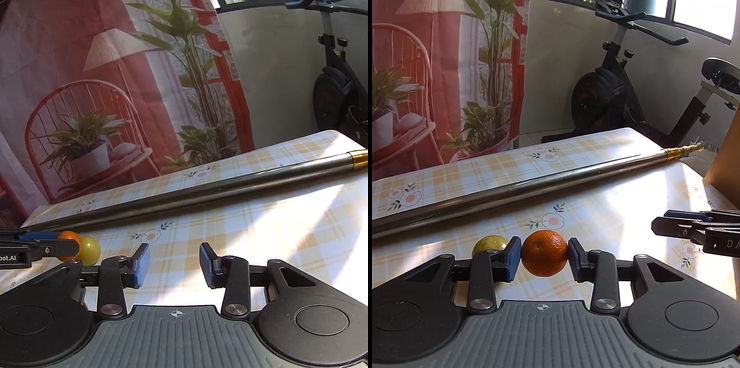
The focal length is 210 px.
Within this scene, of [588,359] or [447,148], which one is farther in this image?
[447,148]

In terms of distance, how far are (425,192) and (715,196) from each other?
1.949 feet

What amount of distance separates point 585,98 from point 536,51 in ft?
1.418

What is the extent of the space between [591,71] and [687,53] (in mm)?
733

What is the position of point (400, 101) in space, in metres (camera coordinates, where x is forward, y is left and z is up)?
(0.419, 0.408, 0.226)

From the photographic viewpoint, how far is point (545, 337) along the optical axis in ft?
0.147

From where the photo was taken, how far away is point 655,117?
3.646 feet

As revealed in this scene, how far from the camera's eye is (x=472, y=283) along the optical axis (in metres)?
0.070

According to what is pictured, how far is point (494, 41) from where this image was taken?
0.623 m

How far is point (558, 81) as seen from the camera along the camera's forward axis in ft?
4.372

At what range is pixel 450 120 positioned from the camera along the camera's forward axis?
2.086 ft

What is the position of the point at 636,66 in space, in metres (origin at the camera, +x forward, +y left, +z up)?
(1.111, -0.507, 0.731)

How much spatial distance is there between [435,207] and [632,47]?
137.4cm

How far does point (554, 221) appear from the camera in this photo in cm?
28.7

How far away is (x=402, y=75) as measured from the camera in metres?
0.388

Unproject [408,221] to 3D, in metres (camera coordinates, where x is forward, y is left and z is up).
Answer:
(0.221, 0.188, -0.047)

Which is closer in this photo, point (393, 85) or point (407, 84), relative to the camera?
point (393, 85)

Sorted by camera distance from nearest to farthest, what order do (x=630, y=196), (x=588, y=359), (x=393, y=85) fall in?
(x=588, y=359), (x=630, y=196), (x=393, y=85)

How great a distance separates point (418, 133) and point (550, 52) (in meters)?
1.027

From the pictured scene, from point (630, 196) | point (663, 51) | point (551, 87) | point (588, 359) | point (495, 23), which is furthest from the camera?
point (551, 87)

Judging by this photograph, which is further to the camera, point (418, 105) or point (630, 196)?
point (418, 105)

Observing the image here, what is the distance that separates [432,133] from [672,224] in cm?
67.3

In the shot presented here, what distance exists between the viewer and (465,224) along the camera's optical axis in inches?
10.19
